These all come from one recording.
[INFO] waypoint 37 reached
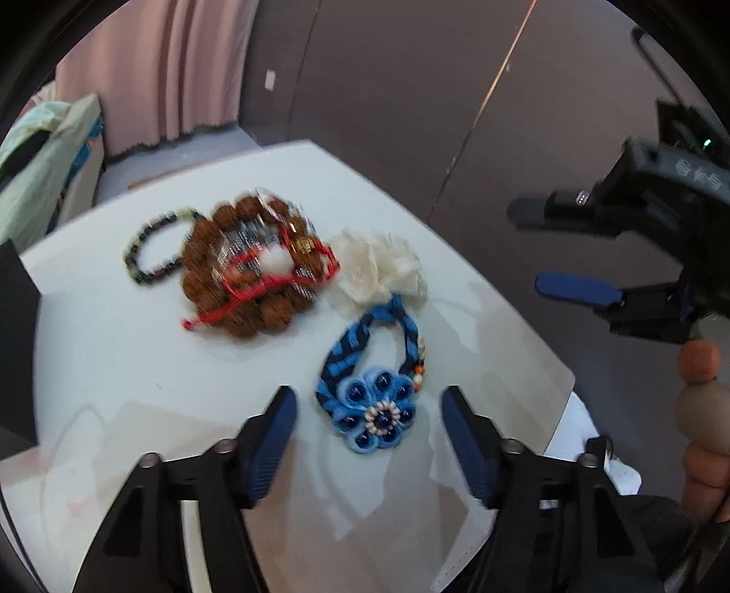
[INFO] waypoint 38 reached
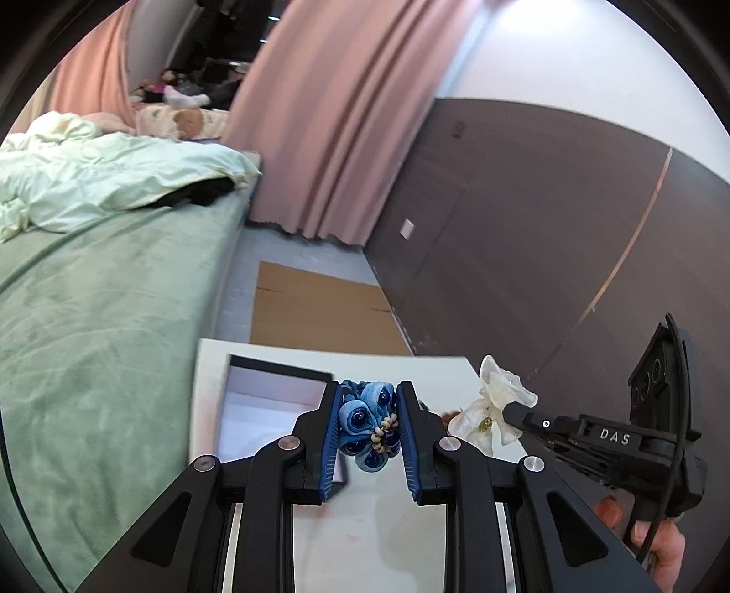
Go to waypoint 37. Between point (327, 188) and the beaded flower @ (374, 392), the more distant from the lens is point (327, 188).
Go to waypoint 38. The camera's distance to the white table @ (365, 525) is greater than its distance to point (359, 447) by eleven centimetres.
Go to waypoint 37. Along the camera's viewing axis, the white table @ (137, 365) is eleven centimetres out.
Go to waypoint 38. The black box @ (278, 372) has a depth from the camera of twenty-five centimetres.
